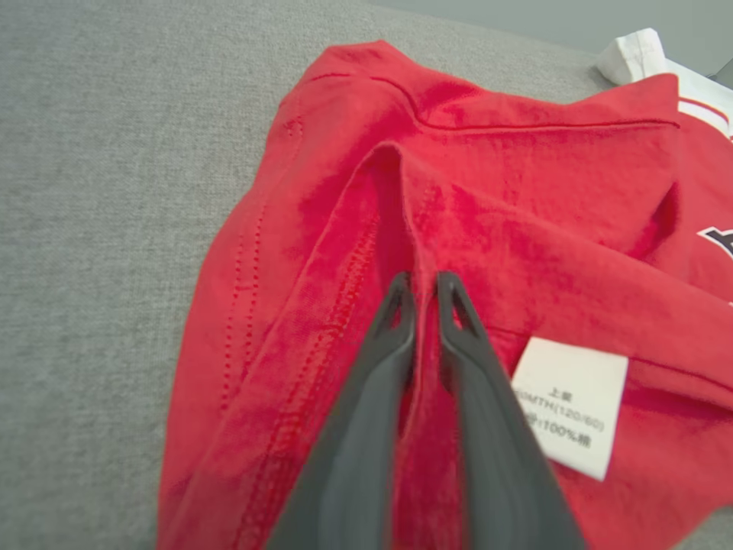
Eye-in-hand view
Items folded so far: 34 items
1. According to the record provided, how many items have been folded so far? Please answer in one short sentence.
So far, 34 items have been folded.
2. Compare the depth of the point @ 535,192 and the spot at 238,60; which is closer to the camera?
I'd say the point @ 535,192.
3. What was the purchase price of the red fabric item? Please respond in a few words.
The photo cannot show this.
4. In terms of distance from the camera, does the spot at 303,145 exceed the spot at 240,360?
Yes
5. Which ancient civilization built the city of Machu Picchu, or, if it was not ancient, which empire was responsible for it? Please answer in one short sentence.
Machu Picchu was built by the Inca Empire.
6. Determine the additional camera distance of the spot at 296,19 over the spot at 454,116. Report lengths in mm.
The spot at 296,19 sits 40mm further back.
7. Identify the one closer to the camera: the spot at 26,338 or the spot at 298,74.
I'd say the spot at 26,338.
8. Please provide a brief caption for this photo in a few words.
Gripper holding a fold of red fabric
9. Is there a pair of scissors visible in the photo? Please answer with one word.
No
